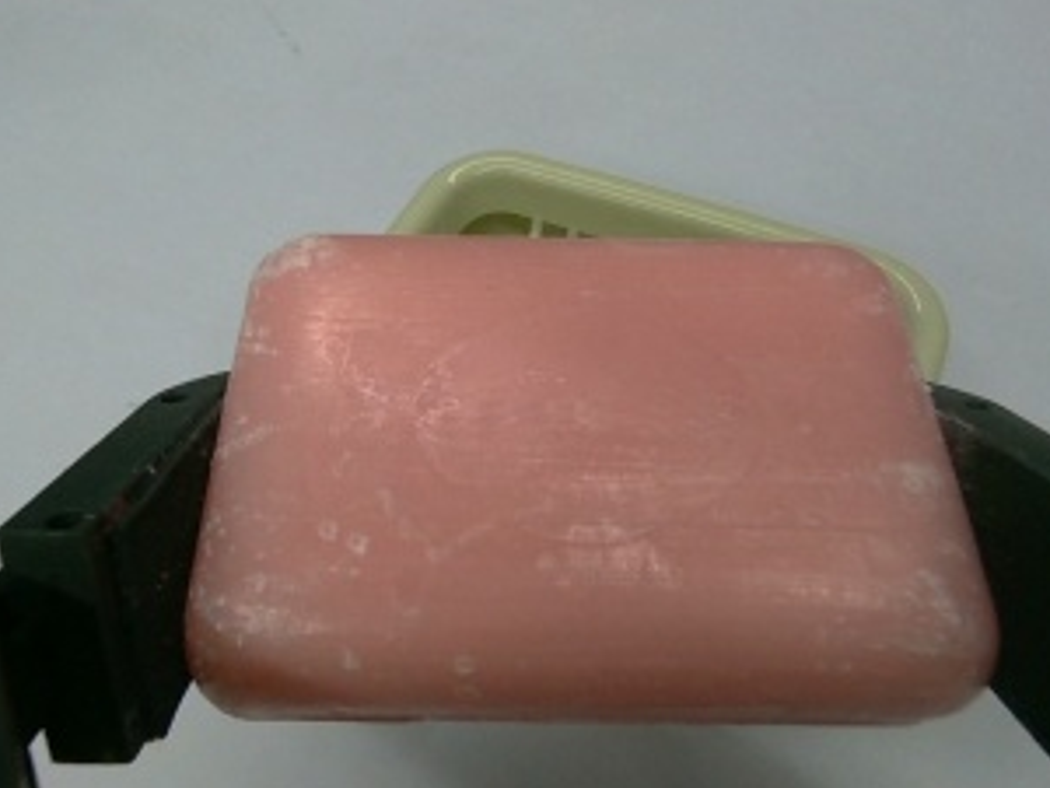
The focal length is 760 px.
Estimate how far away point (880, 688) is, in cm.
6.4
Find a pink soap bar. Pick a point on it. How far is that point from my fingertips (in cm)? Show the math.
Where the fingertips would meet: pixel (559, 432), depth ~ 11.2 cm
Pink soap bar: pixel (586, 502), depth ~ 6.9 cm
Forward = object depth - fingertip depth = 6.9 - 11.2 = -4.3 cm
Right of the fingertips ~ -0.1 cm
Down from the fingertips ~ 0.4 cm
Straight-line distance = sqrt(forward**2 + right**2 + down**2) = sqrt((-4.3)**2 + (-0.1)**2 + 0.4**2) = 4.3 cm
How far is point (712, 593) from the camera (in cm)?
6.5
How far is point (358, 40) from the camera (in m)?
0.281
